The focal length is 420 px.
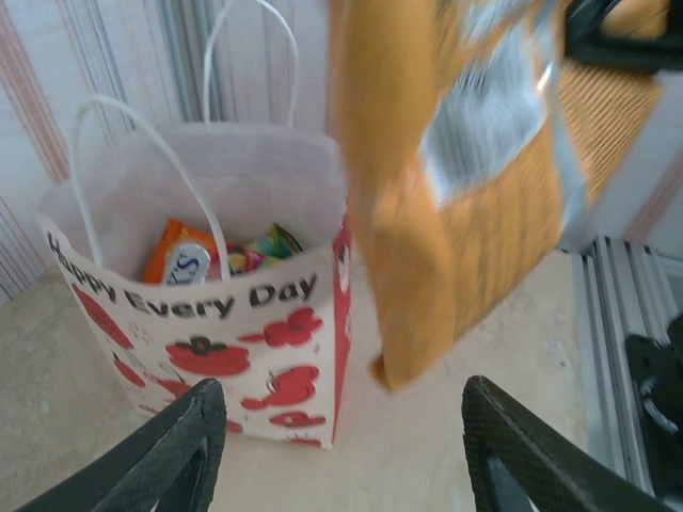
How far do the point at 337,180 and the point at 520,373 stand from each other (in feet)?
1.061

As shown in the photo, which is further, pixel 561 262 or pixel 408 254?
pixel 561 262

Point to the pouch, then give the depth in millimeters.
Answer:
(470,203), 105 millimeters

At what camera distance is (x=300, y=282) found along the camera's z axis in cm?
24.3

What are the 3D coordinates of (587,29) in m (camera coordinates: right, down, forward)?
(0.080, -0.072, 0.132)

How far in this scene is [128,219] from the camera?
34.4 cm

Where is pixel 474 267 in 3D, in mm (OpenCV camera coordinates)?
(38, 4, 116)

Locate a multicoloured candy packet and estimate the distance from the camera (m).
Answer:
(265, 243), 0.410 m

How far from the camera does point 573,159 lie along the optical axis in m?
0.132

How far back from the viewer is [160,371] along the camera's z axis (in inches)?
12.33

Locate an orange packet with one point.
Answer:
[176,252]

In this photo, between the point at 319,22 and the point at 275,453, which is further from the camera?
the point at 319,22

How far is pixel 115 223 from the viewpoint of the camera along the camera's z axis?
0.331m

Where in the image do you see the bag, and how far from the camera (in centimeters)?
[213, 341], 26.5 centimeters

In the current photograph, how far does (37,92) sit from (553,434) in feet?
2.062

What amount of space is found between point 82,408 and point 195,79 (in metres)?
0.556

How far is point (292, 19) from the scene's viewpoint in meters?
0.632

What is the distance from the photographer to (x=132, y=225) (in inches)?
13.85

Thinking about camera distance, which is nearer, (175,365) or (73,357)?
(175,365)

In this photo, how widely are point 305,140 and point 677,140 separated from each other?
1.763ft

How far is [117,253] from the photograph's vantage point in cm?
34.1
